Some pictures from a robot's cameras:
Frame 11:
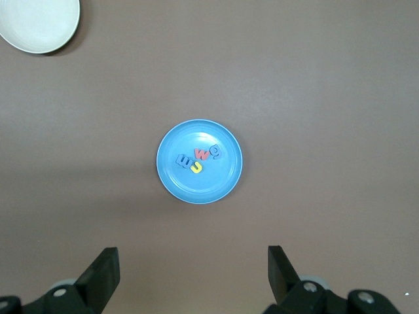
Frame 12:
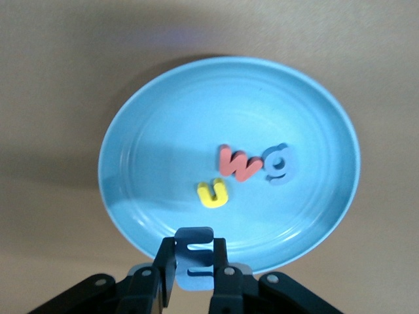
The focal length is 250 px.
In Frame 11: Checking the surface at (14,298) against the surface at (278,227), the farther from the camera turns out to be the surface at (278,227).
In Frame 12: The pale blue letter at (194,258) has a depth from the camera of 14.1 centimetres.
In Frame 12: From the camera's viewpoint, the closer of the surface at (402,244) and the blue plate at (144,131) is the blue plate at (144,131).
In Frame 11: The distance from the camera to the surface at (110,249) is 14.2 centimetres.
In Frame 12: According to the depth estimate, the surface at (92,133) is 19.8 centimetres from the camera.
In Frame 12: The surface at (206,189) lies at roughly 21.0 centimetres from the camera.
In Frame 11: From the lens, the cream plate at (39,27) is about 56.6 centimetres away.
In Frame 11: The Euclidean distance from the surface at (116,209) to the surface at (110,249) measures 51.6 centimetres.
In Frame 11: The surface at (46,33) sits 56.8 centimetres from the camera.
